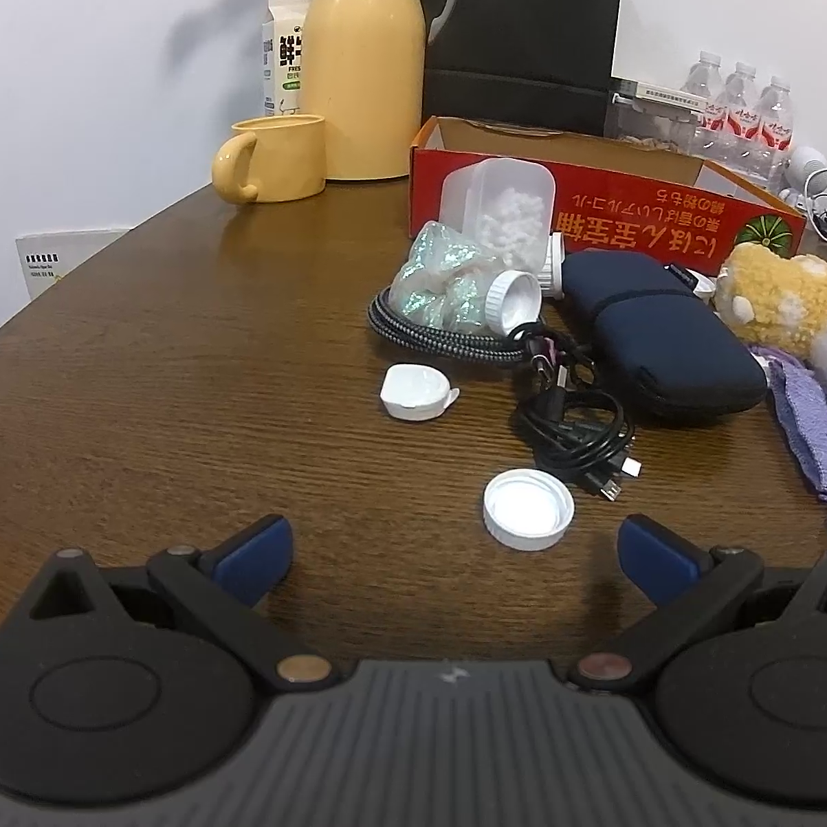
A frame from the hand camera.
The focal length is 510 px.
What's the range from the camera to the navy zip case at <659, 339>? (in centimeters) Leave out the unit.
22

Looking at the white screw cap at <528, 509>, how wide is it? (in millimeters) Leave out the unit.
30

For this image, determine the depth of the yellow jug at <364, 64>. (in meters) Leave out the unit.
0.44

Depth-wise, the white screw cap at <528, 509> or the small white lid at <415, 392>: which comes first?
white screw cap

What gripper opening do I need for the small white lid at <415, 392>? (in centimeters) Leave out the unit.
3

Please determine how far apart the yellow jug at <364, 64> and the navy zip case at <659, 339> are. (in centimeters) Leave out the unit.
43

